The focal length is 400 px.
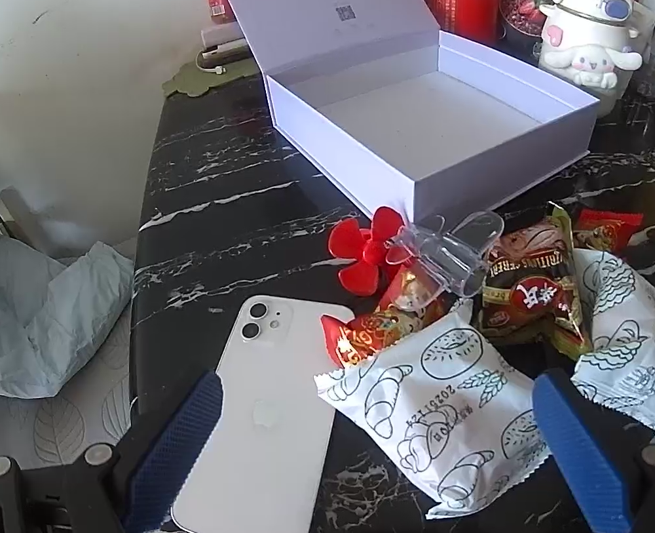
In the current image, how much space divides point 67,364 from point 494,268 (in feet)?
1.979

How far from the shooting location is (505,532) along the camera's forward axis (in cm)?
14.4

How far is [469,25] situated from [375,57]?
0.151 meters

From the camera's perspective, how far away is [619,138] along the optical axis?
329mm

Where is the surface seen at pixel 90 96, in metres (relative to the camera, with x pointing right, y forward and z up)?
(-0.427, 0.571, 0.288)

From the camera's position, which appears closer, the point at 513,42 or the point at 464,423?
the point at 464,423

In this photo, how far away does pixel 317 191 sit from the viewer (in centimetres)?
31.8

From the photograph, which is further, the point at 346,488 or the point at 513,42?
the point at 513,42

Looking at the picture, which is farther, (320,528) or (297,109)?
(297,109)

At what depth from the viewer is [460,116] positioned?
36.7 centimetres

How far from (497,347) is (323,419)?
10.4 cm

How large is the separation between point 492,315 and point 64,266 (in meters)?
0.780

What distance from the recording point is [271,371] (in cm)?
21.2

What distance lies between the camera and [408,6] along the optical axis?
0.393 m

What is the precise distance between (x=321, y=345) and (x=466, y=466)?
105mm

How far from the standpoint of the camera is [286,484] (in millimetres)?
171

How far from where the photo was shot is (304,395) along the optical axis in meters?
0.201

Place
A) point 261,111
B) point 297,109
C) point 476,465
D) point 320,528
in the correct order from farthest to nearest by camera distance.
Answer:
point 261,111, point 297,109, point 320,528, point 476,465

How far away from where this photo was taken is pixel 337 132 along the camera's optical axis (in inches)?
10.64

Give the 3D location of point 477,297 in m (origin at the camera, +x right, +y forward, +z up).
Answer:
(0.075, 0.193, -0.016)

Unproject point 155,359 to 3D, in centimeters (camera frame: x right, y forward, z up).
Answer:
(-11.0, 23.5, -5.9)

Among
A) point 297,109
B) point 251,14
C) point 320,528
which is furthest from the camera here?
point 251,14

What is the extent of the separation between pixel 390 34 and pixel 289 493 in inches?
16.88
